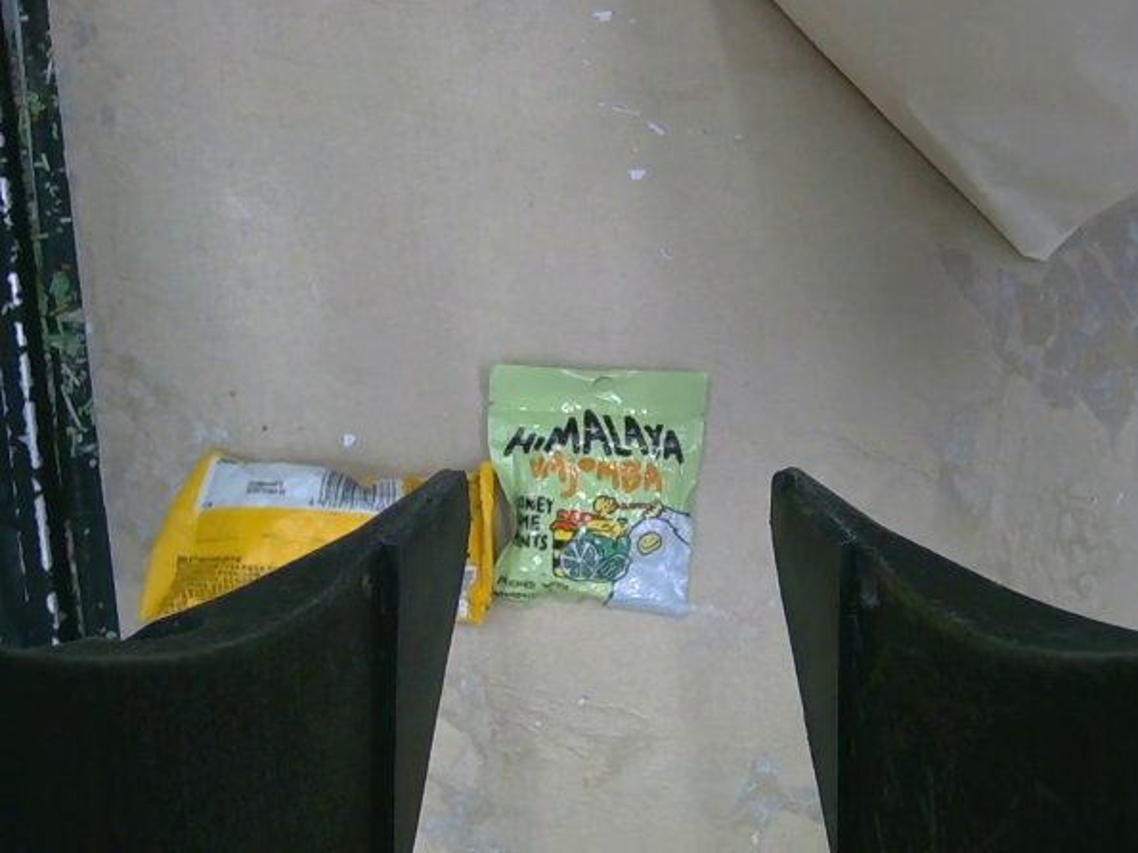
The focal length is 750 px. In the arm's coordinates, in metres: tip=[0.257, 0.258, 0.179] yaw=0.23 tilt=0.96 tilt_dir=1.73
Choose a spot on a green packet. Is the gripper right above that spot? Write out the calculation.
Green packet: pixel (597, 450)
Where the gripper would land: (581, 467)
Error right in the picture ~ 0.007 m
Error up in the picture ~ 0.007 m
Picture right, in the arm's axes = (cos(yaw), sin(yaw)) = (cos(0.23), sin(0.23)) = (0.974, 0.228)
Picture up, in the arm's axes = (-sin(yaw), cos(yaw)) = (-0.228, 0.974)
Move = error right * picture right + error up * picture up = 0.007 * (0.974, 0.228) + 0.007 * (-0.228, 0.974) = (0.005, 0.008) m
New position = tip + move = (0.257, 0.258) + (0.005, 0.008) = (0.262, 0.266) m
Length of the move = sqrt(0.005**2 + 0.008**2) = 0.009 m
Lined up (within 0.02 m)? 0.009 < 0.02, so yes
